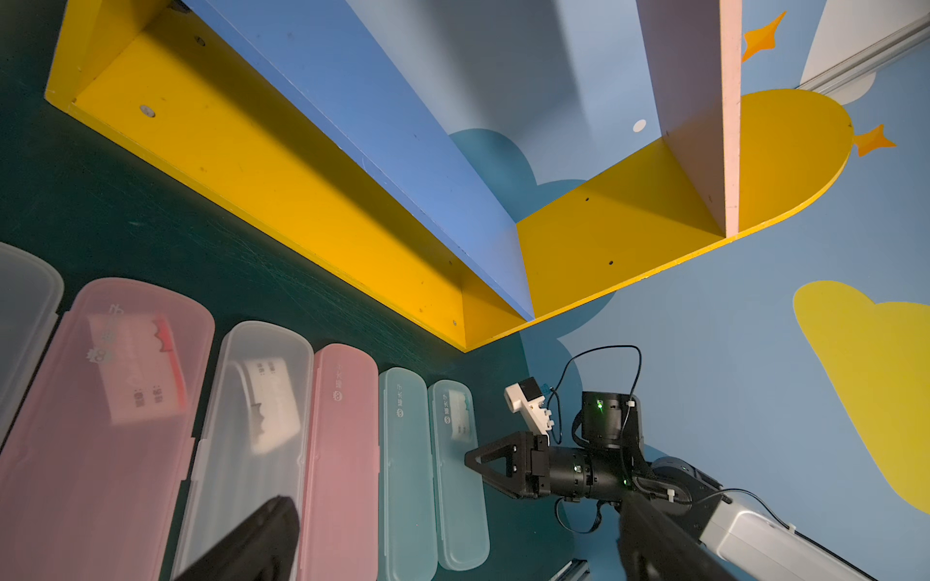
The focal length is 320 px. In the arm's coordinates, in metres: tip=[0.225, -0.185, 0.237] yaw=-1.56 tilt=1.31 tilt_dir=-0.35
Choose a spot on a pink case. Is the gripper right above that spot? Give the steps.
Pink case: pixel (344, 454)
Going straight down, the gripper lands at: (171, 546)
Gap right in the image ≈ 0.107 m
Gap up in the image ≈ 0.075 m
Image right, in the arm's axes = (cos(yaw), sin(yaw)) = (cos(-1.56), sin(-1.56)) = (0.011, -1.000)
Image up, in the arm's axes = (-sin(yaw), cos(yaw)) = (1.000, 0.011)
Move = gap right × image right + gap up × image up = 0.107 × (0.011, -1.000) + 0.075 × (1.000, 0.011) = (0.076, -0.106) m
Target = tip + move = (0.225, -0.185) + (0.076, -0.106) = (0.301, -0.291) m
Length of the move = √(0.076² + (-0.106)²) = 0.130 m
Lined up (within 0.02 m)? 0.130 ≥ 0.02, so no
